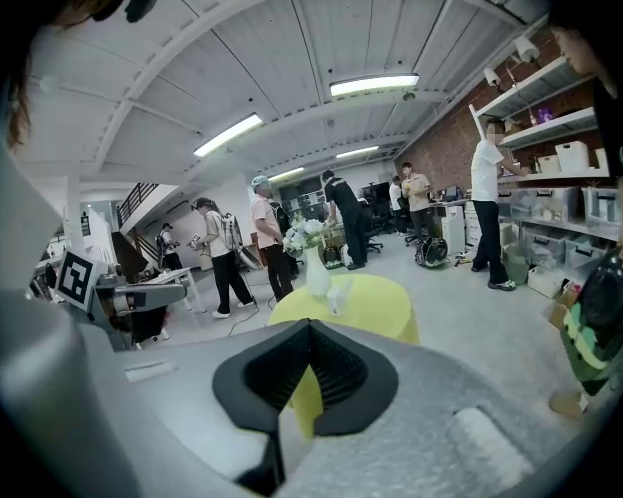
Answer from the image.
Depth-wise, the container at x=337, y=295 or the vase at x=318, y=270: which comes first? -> the container
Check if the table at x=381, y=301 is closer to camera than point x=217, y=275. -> yes
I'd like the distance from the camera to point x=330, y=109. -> 2.00m
